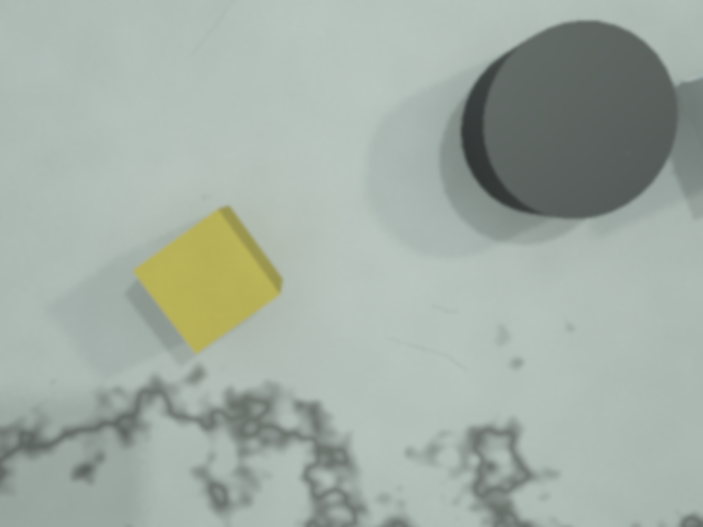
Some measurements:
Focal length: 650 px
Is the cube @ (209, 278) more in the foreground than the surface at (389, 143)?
yes

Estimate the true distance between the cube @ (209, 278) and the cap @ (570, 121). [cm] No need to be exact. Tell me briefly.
The real-world distance between the cube @ (209, 278) and the cap @ (570, 121) is approximately 8 cm.

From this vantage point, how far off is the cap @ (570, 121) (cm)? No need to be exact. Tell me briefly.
The camera sees the cap @ (570, 121) at a depth of 13 cm.

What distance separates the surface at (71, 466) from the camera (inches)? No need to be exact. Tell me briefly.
The surface at (71, 466) appears at a camera distance of 6 in.

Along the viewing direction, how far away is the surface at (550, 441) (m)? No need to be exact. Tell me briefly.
In this image, the depth of the surface at (550, 441) is roughly 0.16 m.

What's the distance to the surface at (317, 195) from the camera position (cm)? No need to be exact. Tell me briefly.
The depth of the surface at (317, 195) is 15 cm.

